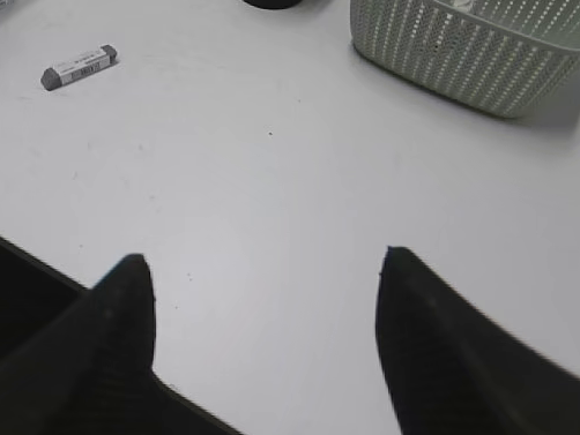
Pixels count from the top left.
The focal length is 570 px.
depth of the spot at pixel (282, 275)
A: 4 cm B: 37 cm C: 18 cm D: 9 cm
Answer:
B: 37 cm
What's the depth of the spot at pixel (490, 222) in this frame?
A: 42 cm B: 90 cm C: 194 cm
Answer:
A: 42 cm
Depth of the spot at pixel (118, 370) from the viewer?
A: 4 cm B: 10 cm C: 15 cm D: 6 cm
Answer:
B: 10 cm
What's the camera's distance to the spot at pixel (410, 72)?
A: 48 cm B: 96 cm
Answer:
A: 48 cm
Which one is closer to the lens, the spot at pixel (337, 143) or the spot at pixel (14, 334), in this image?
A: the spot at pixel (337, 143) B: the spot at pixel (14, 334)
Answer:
A: the spot at pixel (337, 143)
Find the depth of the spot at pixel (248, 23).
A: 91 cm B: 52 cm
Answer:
B: 52 cm
